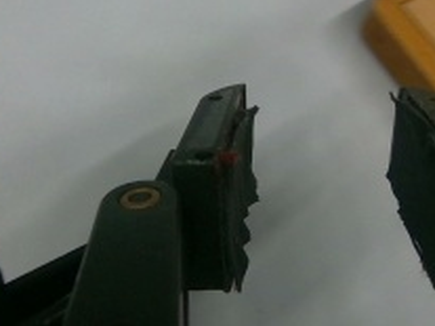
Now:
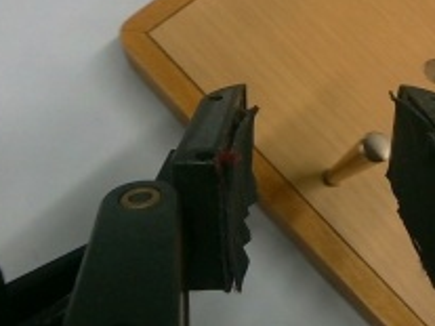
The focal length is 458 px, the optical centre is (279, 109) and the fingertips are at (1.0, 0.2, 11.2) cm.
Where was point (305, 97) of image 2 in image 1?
out of view
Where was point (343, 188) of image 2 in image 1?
out of view
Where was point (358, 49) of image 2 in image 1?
out of view
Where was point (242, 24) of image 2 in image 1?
out of view
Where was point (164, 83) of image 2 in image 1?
[420, 57]
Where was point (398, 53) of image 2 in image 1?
out of view
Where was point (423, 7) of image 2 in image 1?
out of view
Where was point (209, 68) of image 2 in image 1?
out of view
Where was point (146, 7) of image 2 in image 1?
out of view
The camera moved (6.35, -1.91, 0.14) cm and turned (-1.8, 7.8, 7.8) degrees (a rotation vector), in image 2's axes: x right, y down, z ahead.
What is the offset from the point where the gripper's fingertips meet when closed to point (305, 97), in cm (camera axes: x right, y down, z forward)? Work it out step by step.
In image 1: out of view, so can't triangulate
Depth ≈ 16.9 cm
Right of the camera = (x - centre x) * depth / focal length = (305 - 279) * 16.9 / 458 = 1.0 cm
Down from the camera = (y - centre y) * depth / focal length = (97 - 109) * 16.9 / 458 = -0.4 cm
From the fingertips = (right, down, depth) - fingertips = (1.0, -0.4, 16.9) - (1.0, 0.2, 11.2) = (0.0, -0.6, 5.7) cm
Would closing now pinch that exact spot? no
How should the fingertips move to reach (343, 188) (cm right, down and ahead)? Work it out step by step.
In image 1: out of view, so can't triangulate
Depth ≈ 16.1 cm
Right of the camera = (x - centre x) * depth / focal length = (343 - 279) * 16.1 / 458 = 2.2 cm
Down from the camera = (y - centre y) * depth / focal length = (188 - 109) * 16.1 / 458 = 2.8 cm
From the fingertips = (right, down, depth) - fingertips = (2.2, 2.8, 16.1) - (1.0, 0.2, 11.2) = (1.2, 2.6, 4.9) cm
Would closing now pinch that exact spot? no
